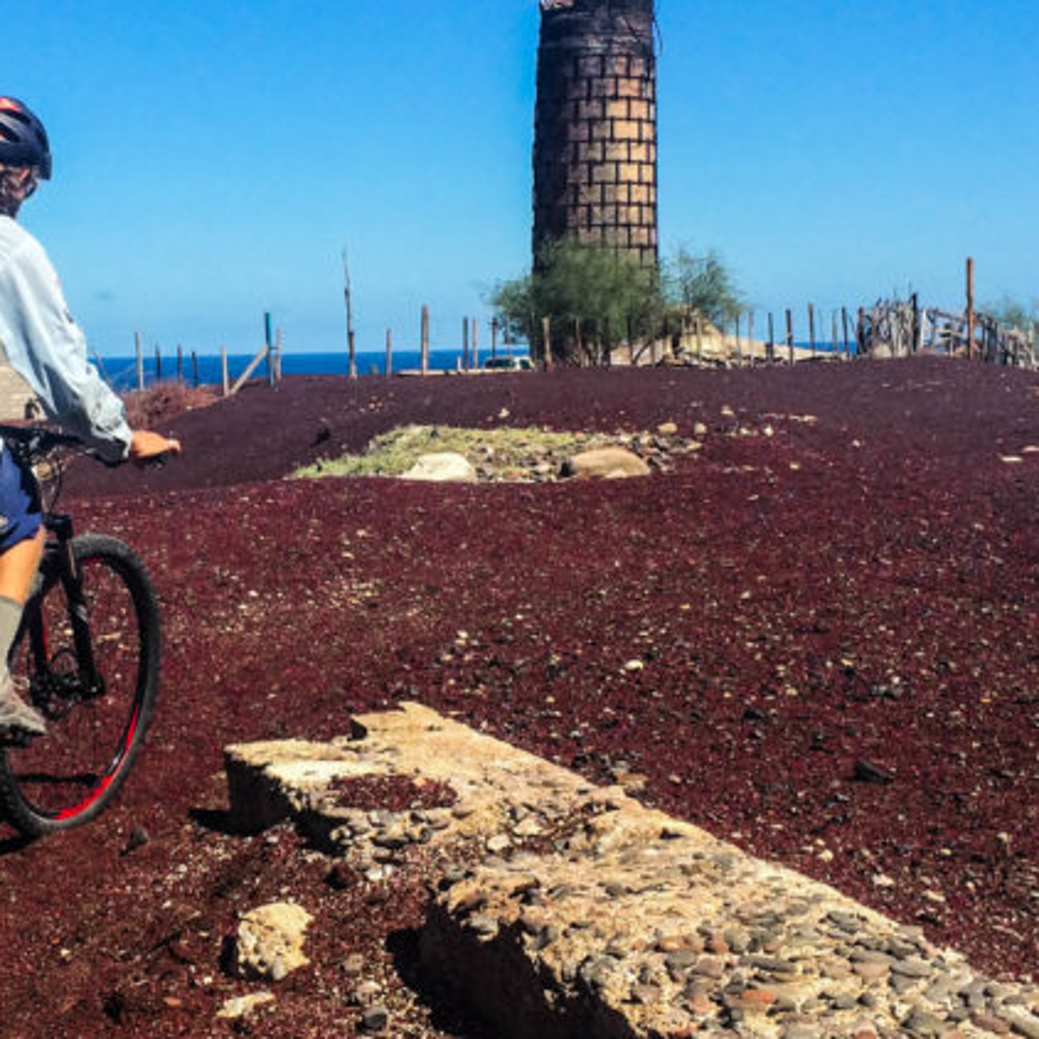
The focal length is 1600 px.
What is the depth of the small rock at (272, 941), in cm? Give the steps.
Edge pixels: (274, 902), (274, 982)
Actual size ≈ 18.6 cm
Size in pixels = 982 - 902 = 80 px
Distance from the camera = focal length · actual size / size in pixels = 1600 · 18.6 / 80 = 372.0 cm
